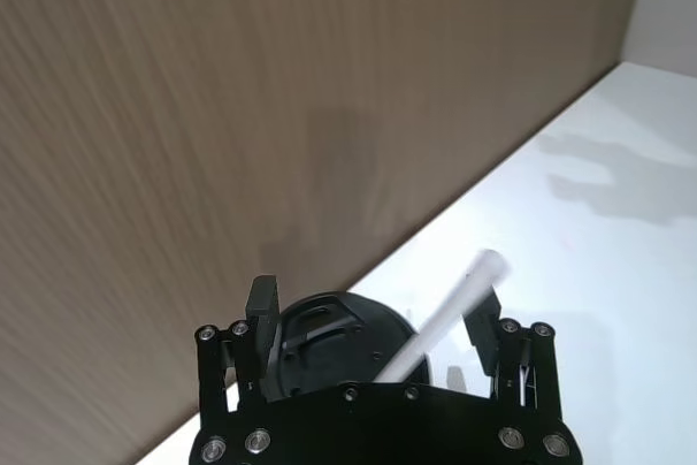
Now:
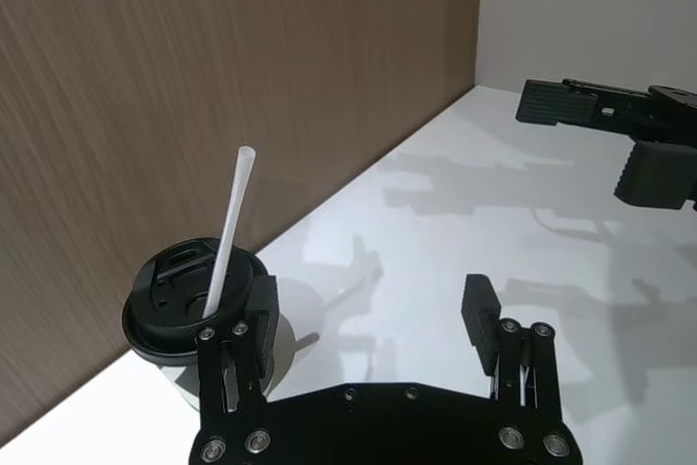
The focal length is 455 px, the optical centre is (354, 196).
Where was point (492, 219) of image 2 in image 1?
[669, 250]
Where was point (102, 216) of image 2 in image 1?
[209, 243]
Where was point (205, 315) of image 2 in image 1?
hidden
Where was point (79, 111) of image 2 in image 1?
[189, 115]
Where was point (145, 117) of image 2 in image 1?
[266, 119]
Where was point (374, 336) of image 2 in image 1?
hidden
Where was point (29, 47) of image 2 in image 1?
[130, 32]
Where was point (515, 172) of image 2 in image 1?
[691, 184]
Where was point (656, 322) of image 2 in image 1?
out of view
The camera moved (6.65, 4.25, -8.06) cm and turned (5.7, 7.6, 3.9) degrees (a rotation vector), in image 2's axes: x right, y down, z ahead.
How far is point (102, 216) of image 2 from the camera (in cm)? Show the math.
Match in image 1: (209, 243)
Lens distortion: small
Corrected for the turn = (209, 243) rotated by (-5.7, -7.6, -3.9) degrees = (141, 306)
Disparity in y = 306 - 216 = 90 px
Pixels from centre = 306 - 196 = 110 px
Depth = (focal length * move down - pixels from centre * move ahead) / disparity = (455 * 4.25 - 110 * (-8.06)) / 90 = (1933.75 - (-886.6)) / 90 = 2820.35 / 90 = 31.3 cm
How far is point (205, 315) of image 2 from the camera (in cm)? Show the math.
Match in image 1: hidden, so can't triangulate
Estimated depth ~ 25.3 cm
